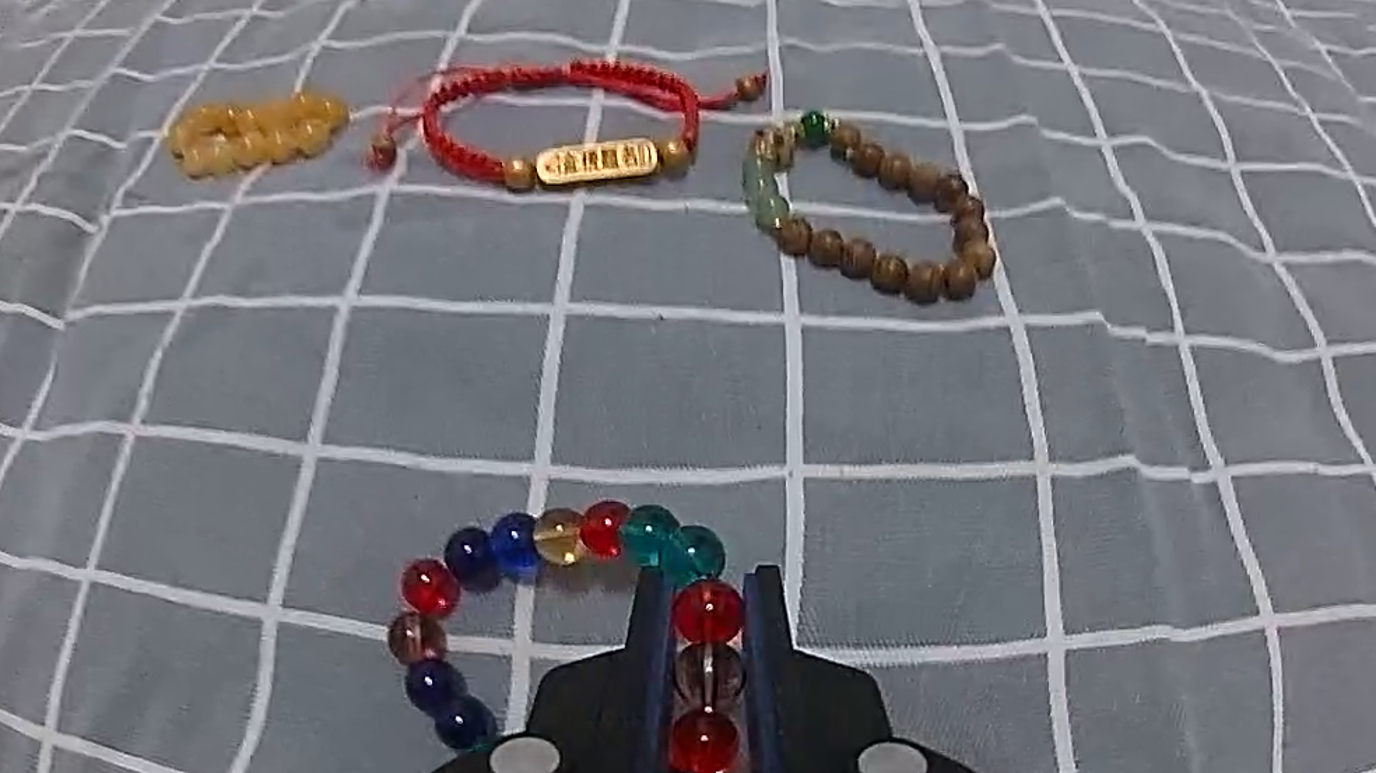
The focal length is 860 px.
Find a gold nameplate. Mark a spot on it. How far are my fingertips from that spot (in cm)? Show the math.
Where the fingertips would meet: at (725, 623), depth ≈ 12.9 cm
Gold nameplate: at (627, 158), depth ≈ 20.5 cm
Forward = object depth - fingertip depth = 20.5 - 12.9 = 7.6 cm
Right of the fingertips ≈ -2.3 cm
Down from the fingertips ≈ -9.2 cm
Straight-line distance = sqrt(forward^2 + right^2 + down^2) = sqrt(7.6^2 + (-2.3)^2 + (-9.2)^2) = 12.2 cm
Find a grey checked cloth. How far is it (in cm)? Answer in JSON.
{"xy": [1341, 492], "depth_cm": 15.9}
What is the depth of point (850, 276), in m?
0.191
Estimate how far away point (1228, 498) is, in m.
0.159
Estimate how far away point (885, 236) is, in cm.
19.9
